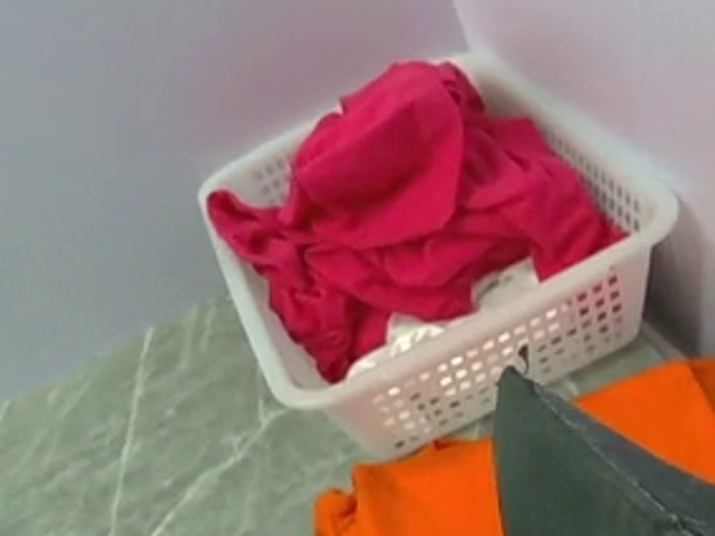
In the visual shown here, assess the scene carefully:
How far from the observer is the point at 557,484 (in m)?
0.12

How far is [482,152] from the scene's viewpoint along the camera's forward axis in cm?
69.5

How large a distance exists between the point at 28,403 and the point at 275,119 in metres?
0.34

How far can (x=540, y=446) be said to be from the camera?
0.417ft

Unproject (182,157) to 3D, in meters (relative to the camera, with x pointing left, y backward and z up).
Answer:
(0.150, -0.836, 0.094)

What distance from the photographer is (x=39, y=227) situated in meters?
0.82

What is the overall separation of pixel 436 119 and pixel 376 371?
192 millimetres

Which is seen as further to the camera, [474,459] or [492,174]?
[492,174]

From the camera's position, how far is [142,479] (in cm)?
73.1

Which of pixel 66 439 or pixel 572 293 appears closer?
pixel 572 293

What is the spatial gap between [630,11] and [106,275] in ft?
1.67

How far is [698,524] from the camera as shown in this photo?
92mm

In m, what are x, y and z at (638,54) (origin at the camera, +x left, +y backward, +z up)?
(-0.153, -0.563, 0.118)

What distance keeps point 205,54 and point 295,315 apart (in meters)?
0.25

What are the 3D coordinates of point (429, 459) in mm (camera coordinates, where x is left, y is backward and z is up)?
(-43, -619, -119)

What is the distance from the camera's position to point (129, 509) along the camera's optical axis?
70.9 centimetres

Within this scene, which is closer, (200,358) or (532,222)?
(532,222)

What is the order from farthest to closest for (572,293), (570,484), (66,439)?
(66,439), (572,293), (570,484)

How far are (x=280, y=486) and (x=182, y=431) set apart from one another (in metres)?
0.12

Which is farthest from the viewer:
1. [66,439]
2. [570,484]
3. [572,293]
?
[66,439]

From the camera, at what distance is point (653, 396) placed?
1.930 ft

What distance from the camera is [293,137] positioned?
2.769 ft

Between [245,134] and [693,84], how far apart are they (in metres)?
0.42
